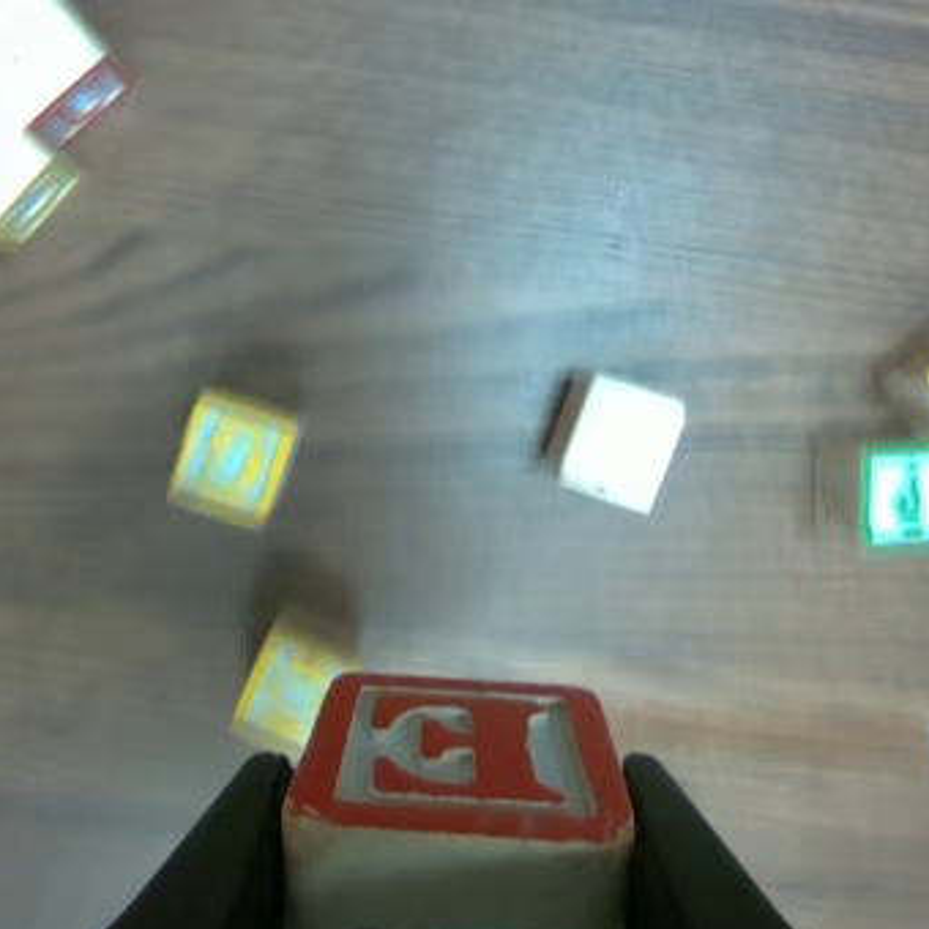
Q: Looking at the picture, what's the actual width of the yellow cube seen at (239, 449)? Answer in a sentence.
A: The physical width of the yellow cube seen at (239, 449) comes out to 3.0 cm.
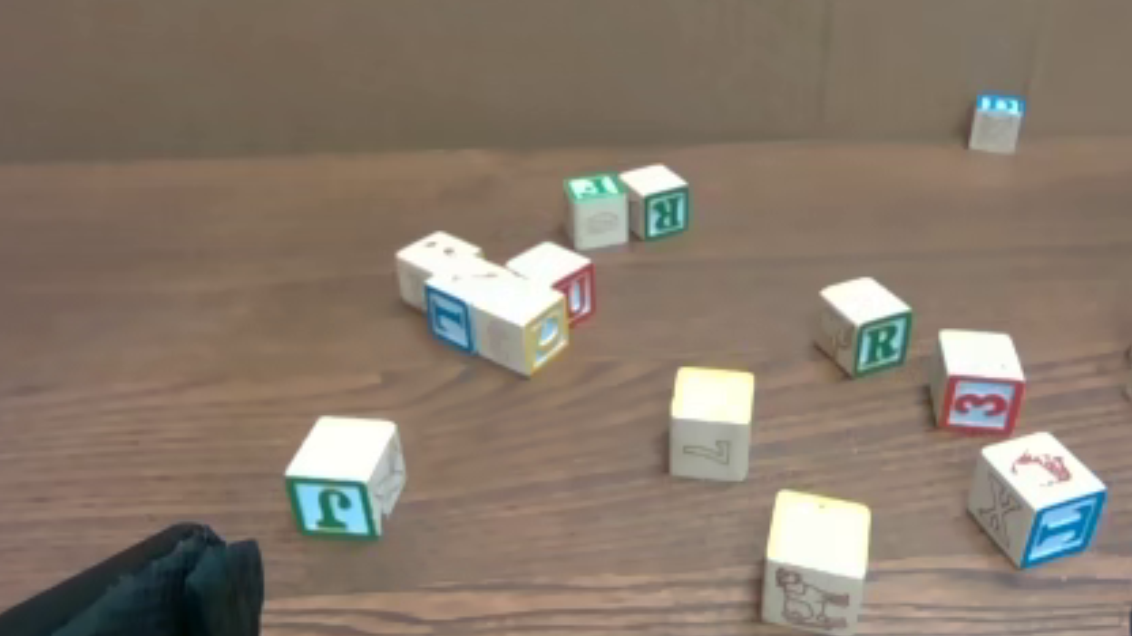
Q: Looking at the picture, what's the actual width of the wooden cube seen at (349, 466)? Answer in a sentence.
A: The physical width of the wooden cube seen at (349, 466) comes out to 4.1 cm.
